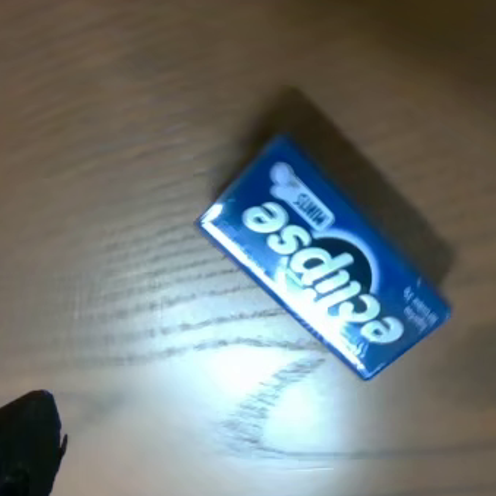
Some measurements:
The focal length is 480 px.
the blue packet at x=281, y=220 length: 3 inches
